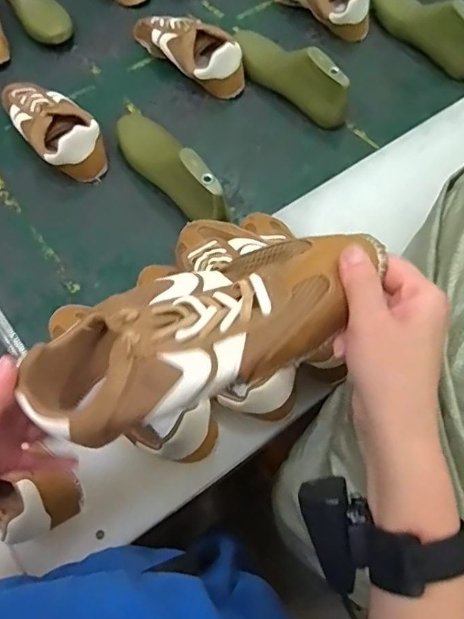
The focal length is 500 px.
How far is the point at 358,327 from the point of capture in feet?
0.948

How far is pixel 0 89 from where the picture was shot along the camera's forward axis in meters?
0.866

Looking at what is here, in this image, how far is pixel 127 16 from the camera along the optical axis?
101.3 centimetres

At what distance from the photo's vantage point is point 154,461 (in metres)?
0.543

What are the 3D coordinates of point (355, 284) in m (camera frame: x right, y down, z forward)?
(0.070, -0.013, 0.296)

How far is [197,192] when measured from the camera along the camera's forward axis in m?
0.712

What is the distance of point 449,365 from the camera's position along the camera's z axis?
425mm

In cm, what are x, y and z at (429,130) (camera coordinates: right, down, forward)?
(30.3, -27.2, 82.4)

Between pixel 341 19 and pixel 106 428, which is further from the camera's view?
pixel 341 19

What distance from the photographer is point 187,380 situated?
0.957ft

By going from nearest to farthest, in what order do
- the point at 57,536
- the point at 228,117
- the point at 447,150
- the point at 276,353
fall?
the point at 276,353
the point at 57,536
the point at 447,150
the point at 228,117

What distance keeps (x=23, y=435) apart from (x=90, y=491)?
172 mm

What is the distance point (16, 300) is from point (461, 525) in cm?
61.6

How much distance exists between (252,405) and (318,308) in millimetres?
257

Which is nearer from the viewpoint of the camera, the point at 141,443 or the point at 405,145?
the point at 141,443

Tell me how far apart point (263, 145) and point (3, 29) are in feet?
1.725

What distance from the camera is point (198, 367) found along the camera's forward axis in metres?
0.294

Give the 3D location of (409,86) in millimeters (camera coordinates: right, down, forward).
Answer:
(314, -392, 955)

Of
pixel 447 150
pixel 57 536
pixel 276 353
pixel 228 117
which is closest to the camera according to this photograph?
pixel 276 353

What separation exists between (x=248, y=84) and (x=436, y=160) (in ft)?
1.146

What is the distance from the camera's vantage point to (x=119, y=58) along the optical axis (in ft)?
3.118

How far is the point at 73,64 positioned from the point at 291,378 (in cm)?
73.3
